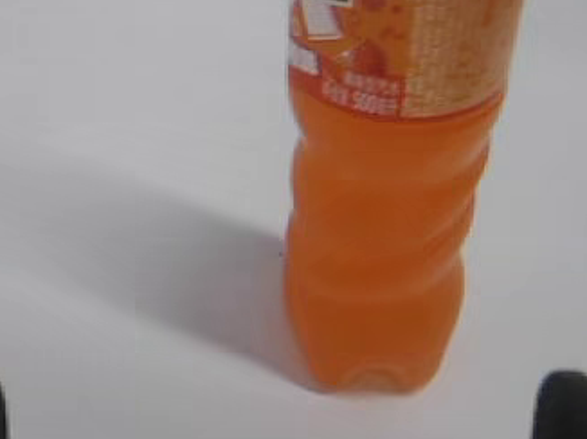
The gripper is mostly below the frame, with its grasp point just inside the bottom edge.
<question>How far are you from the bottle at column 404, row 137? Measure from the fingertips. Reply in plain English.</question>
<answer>It's 0.138 m.</answer>
